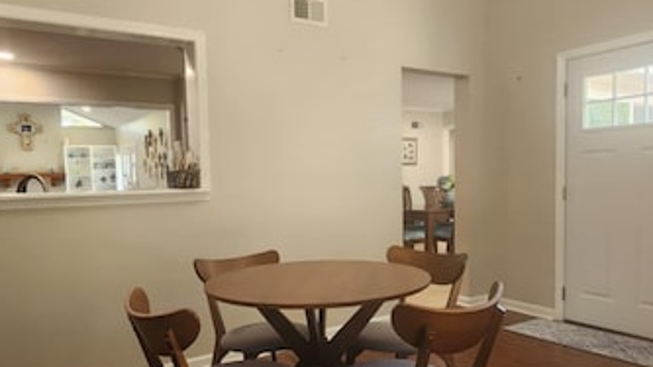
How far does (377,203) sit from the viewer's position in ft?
12.8

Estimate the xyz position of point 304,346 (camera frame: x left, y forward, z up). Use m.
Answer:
(0.09, 2.08, -0.67)

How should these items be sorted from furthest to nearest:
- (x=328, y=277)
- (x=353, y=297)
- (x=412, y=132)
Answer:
(x=412, y=132) → (x=328, y=277) → (x=353, y=297)

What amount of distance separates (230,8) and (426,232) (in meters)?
4.25

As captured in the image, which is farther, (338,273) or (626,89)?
(626,89)

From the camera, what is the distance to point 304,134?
353cm

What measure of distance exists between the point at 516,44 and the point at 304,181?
85.1 inches

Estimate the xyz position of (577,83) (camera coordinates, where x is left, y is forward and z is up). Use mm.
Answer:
(-1870, 3930, 735)

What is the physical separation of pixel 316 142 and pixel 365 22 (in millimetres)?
972

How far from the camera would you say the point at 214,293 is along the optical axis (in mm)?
1910

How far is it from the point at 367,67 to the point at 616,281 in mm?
2365

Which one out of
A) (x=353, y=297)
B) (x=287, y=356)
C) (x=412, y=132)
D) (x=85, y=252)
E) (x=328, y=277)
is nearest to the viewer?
(x=353, y=297)

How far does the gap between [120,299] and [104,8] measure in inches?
62.9

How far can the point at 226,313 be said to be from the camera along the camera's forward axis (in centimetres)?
320

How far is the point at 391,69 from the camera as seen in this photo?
395cm

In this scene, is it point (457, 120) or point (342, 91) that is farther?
point (457, 120)

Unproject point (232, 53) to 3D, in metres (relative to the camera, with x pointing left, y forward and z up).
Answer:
(0.58, 3.23, 0.79)

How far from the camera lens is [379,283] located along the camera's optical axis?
202 cm

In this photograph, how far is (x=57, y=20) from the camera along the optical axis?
2.71 m

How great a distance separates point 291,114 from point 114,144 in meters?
3.71

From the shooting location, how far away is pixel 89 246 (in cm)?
280

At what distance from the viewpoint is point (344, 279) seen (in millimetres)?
2106

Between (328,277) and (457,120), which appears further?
(457,120)
